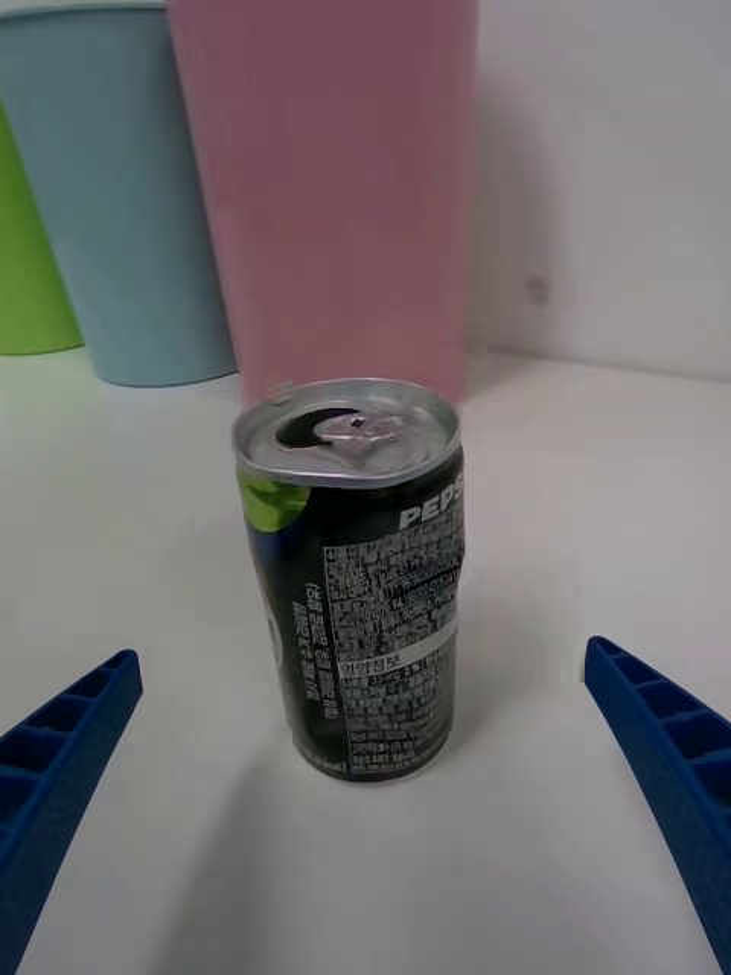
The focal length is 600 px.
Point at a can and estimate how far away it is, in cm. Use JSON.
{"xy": [357, 523], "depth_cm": 12.1}
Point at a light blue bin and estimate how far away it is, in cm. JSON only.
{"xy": [99, 124], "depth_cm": 34.5}
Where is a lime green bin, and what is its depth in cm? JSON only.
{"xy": [34, 306], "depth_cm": 49.8}
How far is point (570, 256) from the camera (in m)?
0.398
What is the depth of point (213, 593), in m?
0.245
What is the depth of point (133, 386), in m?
0.444
